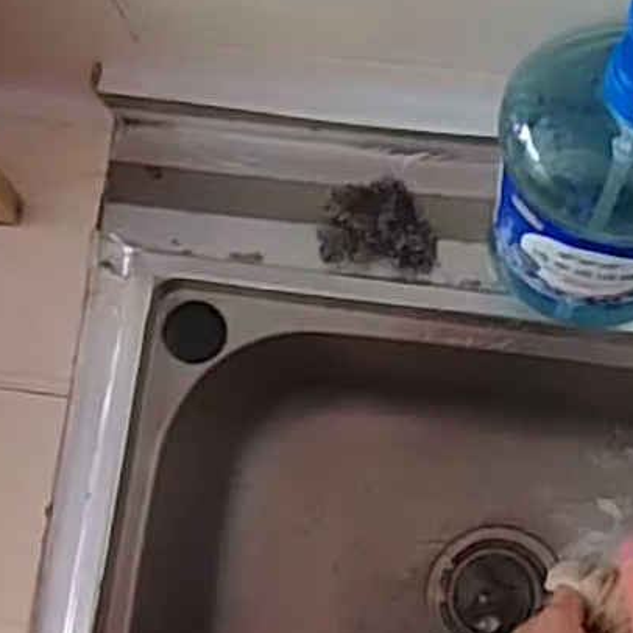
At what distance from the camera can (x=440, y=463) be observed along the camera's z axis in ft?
2.623

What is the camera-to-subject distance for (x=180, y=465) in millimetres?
774

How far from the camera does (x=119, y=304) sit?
2.198 ft

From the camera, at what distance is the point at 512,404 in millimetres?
791

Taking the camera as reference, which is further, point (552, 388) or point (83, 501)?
point (552, 388)

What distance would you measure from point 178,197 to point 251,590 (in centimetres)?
30.0

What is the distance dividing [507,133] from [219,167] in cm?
26.2

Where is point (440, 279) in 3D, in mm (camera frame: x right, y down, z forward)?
(77, -22, 655)

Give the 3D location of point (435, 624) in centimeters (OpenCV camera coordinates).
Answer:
(9.2, 23.8, 78.5)

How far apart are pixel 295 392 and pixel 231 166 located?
0.183 m

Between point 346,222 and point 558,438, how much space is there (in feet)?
0.858

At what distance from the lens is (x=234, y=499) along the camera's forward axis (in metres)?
0.787

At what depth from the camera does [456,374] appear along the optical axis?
795 millimetres

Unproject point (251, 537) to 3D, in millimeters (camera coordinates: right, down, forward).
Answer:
(-49, 168, 787)

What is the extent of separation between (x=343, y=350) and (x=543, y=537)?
0.691 feet

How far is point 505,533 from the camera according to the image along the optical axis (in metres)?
0.791

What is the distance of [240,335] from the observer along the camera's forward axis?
66.9cm

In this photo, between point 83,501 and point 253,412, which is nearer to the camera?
point 83,501

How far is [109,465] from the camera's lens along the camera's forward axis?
649 millimetres

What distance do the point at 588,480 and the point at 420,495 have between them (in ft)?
0.426

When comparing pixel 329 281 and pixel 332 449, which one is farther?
pixel 332 449
